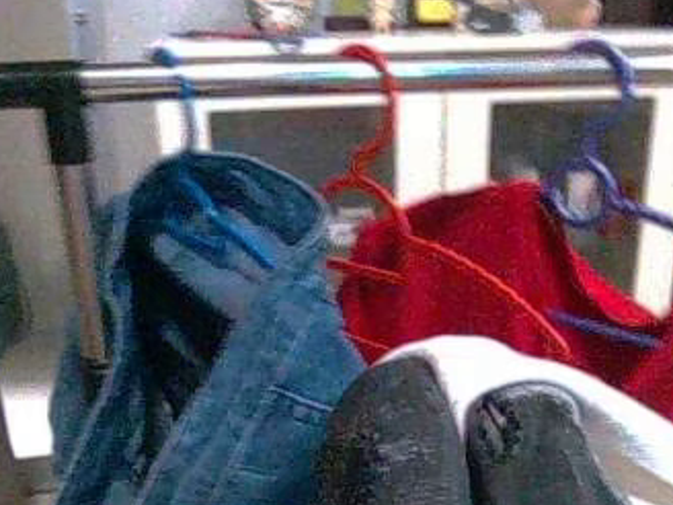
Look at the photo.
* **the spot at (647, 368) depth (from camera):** 18 in
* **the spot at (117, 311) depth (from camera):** 18 in
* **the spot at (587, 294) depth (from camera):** 19 in
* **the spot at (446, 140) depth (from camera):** 39 in
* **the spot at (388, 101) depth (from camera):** 18 in
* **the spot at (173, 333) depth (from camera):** 18 in
